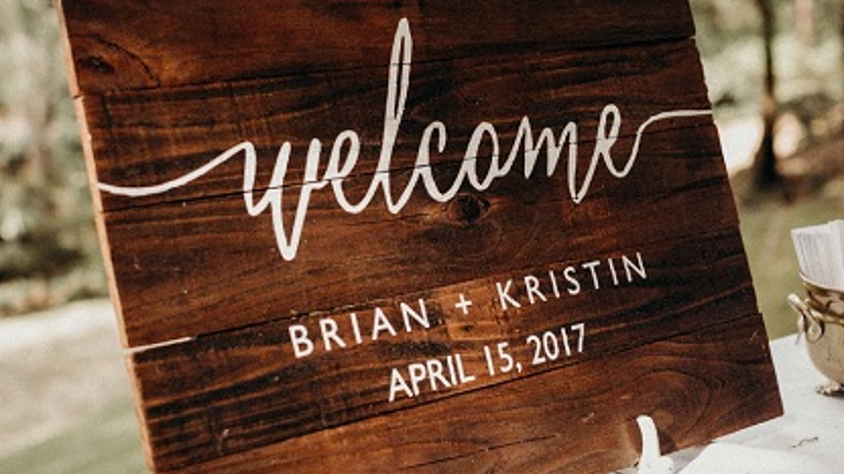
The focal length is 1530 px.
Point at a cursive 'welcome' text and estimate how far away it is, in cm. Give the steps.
Location: (422, 171)
Edges: (104, 190), (708, 110)
Size in pixels = sqrt((708 - 104)^2 + (190 - 110)^2) = 609 px
Actual size ≈ 51.2 cm
Depth = focal length * actual size / size in pixels = 1530 * 51.2 / 609 = 128.6 cm
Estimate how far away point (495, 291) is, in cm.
130.0
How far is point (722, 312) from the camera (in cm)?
142.0
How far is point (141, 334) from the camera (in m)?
1.138
